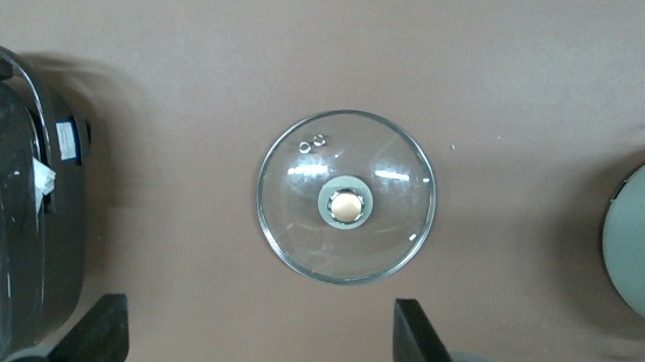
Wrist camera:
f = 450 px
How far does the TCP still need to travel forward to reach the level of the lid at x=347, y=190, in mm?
428 mm
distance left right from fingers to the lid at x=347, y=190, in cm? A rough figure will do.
Right 8 cm
